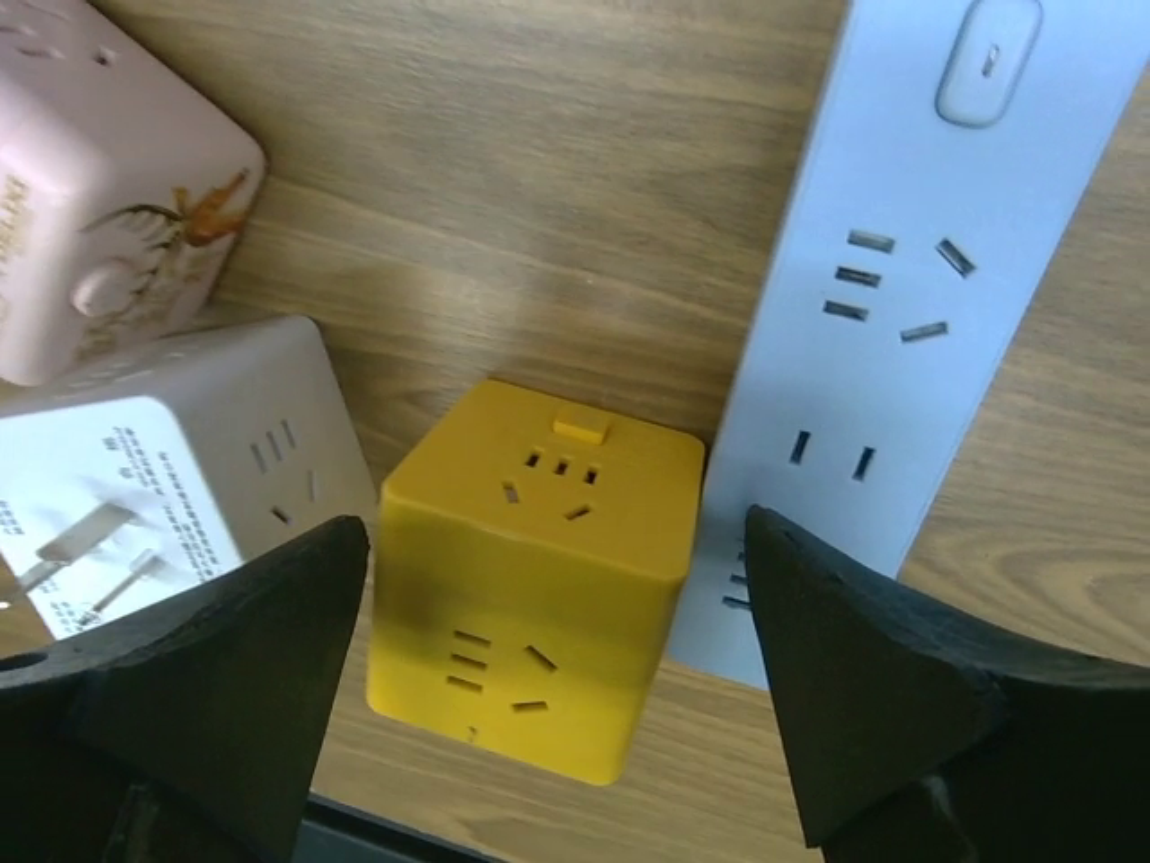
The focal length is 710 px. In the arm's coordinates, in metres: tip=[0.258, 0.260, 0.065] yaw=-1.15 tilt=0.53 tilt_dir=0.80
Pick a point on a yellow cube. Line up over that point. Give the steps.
Yellow cube: pixel (536, 525)
Going straight down, the gripper lands at: (553, 528)
Error right in the picture ≈ 0.001 m
Error up in the picture ≈ 0.010 m
Picture right, in the arm's axes = (cos(yaw), sin(yaw)) = (cos(-1.15), sin(-1.15)) = (0.408, -0.913)
Picture up, in the arm's axes = (-sin(yaw), cos(yaw)) = (0.913, 0.408)
Move = error right · picture right + error up · picture up = 0.001 · (0.408, -0.913) + 0.010 · (0.913, 0.408) = (0.010, 0.003) m
Target = tip + move = (0.258, 0.260) + (0.010, 0.003) = (0.268, 0.263) m
Distance to move = √(0.010² + 0.003²) = 0.010 m
Lined up before the move (within 0.02 m)? 0.010 < 0.02, so yes
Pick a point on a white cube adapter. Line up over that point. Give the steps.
White cube adapter: pixel (173, 459)
Going straight down, the gripper lands at: (553, 528)
Error right in the picture ≈ -0.070 m
Error up in the picture ≈ 0.020 m
Picture right, in the arm's axes = (cos(yaw), sin(yaw)) = (cos(-1.15), sin(-1.15)) = (0.408, -0.913)
Picture up, in the arm's axes = (-sin(yaw), cos(yaw)) = (0.913, 0.408)
Move = error right · picture right + error up · picture up = -0.070 · (0.408, -0.913) + 0.020 · (0.913, 0.408) = (-0.010, 0.072) m
Target = tip + move = (0.258, 0.260) + (-0.010, 0.072) = (0.248, 0.332) m
Distance to move = √((-0.010)² + 0.072²) = 0.073 m
Lined up before the move (within 0.02 m)? 0.073 ≥ 0.02, so no
